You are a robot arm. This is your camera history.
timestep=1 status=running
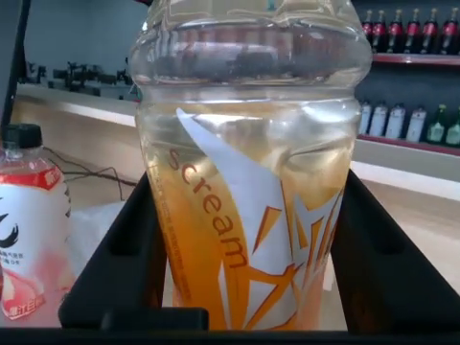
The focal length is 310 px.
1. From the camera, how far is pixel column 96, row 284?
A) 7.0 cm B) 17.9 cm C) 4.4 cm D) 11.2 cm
A
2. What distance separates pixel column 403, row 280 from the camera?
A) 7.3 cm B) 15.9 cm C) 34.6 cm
A
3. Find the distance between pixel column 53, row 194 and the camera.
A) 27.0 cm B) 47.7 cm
A
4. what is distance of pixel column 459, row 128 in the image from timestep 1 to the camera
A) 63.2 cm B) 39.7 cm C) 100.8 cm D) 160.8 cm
D
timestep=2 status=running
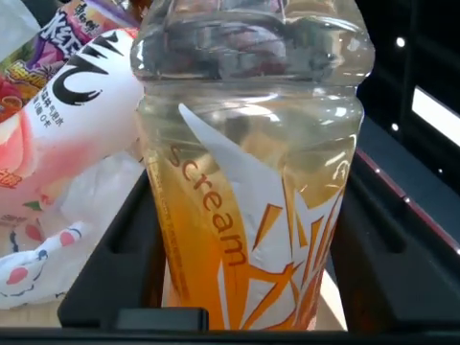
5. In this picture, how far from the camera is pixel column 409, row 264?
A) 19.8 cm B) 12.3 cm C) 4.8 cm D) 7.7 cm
D
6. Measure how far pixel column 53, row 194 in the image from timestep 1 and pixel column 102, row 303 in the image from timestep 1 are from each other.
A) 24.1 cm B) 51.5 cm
A
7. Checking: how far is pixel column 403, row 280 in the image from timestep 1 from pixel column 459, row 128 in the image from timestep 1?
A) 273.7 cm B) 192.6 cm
B
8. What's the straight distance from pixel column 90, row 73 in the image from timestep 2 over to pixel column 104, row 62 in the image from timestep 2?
1.0 cm
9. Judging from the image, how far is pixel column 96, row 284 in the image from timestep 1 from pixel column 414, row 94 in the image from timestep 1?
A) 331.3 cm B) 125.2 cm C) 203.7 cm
C
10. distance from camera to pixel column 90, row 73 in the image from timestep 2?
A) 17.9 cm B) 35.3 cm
A
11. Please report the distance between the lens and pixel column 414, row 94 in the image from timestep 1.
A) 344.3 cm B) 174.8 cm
B
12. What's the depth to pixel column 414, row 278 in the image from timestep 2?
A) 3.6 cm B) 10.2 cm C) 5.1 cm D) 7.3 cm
D
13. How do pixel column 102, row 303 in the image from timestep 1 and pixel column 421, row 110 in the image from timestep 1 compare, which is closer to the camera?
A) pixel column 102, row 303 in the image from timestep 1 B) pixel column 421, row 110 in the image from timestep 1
A
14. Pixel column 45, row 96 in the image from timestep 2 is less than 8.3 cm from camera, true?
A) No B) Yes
A
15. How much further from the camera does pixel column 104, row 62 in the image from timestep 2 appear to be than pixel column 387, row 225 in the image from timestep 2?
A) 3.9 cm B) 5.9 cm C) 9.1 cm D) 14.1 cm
C
